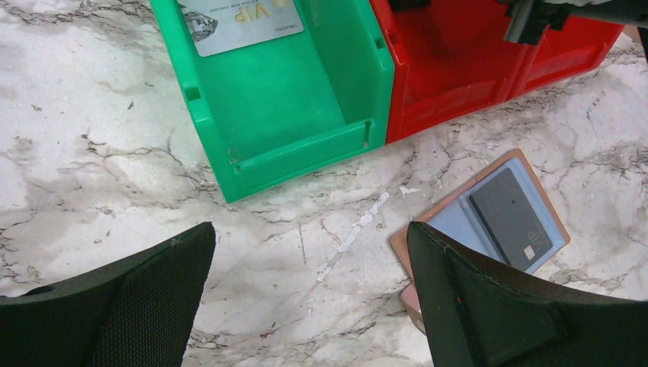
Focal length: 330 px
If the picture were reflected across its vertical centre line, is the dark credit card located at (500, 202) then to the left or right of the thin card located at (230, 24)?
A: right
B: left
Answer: B
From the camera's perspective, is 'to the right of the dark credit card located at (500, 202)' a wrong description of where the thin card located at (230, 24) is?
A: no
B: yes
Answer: B
